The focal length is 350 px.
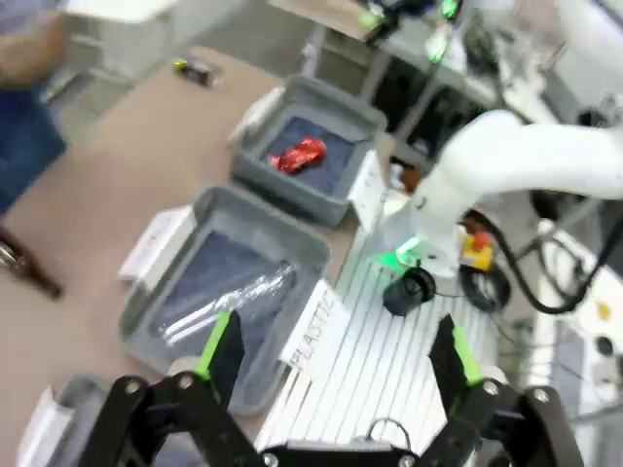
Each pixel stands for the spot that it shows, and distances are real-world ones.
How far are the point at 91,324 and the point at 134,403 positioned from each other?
18.23 inches

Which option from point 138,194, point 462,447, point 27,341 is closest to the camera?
point 462,447

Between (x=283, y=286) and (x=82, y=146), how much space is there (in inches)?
19.00

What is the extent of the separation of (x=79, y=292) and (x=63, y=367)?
4.70 inches

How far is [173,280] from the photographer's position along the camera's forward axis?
19.77 inches

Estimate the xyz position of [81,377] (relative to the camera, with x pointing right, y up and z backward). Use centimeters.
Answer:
(-31.4, -16.8, -37.1)

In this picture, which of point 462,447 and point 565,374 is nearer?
point 462,447

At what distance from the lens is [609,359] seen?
0.69 metres

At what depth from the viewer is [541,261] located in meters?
0.89

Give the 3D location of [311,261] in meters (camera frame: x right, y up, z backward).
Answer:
(-0.011, -0.016, -0.556)

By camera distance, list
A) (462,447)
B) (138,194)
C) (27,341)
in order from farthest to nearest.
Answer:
(138,194)
(27,341)
(462,447)

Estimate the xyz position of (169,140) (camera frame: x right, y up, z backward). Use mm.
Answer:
(-298, 221, -638)

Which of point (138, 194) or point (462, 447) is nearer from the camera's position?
point (462, 447)

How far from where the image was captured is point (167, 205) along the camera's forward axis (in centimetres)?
57.1

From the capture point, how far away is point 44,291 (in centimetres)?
43.0

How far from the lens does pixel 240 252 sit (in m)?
0.56

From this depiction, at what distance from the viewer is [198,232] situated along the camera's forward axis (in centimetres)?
54.7

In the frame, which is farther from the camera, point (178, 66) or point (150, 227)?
point (178, 66)

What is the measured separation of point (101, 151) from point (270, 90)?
0.43 m

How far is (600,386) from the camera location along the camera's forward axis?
2.088ft

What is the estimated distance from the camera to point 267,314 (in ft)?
1.75

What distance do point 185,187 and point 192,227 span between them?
0.392ft

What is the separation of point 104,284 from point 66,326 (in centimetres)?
9.1
